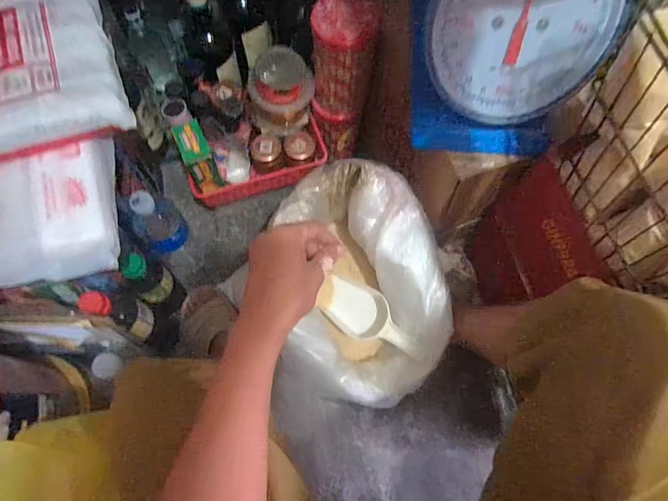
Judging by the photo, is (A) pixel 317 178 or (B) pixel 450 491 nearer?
(A) pixel 317 178

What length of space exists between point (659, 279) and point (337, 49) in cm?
50.9

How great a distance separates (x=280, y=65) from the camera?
69.6cm

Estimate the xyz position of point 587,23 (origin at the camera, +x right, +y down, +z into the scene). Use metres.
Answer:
(0.284, -0.254, 0.476)

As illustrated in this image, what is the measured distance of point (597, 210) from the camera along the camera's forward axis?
463 millimetres

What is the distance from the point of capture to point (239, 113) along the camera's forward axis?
2.265 feet

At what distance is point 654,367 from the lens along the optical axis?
34.3 centimetres

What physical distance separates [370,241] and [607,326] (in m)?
0.345

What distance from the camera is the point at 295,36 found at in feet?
2.774

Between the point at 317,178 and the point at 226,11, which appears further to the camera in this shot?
the point at 226,11

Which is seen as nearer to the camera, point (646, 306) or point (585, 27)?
point (646, 306)

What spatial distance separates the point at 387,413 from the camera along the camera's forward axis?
0.755m

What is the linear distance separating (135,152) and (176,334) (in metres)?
0.356

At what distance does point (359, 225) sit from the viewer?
0.658 metres

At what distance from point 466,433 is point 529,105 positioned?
569mm

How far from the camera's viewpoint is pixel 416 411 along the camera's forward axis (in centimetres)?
75.9

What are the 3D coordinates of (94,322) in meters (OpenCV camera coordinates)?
(-0.305, 0.093, 0.495)

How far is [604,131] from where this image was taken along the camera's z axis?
0.415 meters

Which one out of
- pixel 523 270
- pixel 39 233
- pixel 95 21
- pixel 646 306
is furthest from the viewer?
pixel 523 270

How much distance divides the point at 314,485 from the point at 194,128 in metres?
0.660

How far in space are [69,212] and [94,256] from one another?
58 millimetres

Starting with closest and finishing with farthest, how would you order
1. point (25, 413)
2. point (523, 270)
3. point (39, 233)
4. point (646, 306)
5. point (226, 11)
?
point (646, 306)
point (25, 413)
point (39, 233)
point (523, 270)
point (226, 11)

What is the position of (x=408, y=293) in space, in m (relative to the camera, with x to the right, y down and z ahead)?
(0.117, 0.070, 0.638)
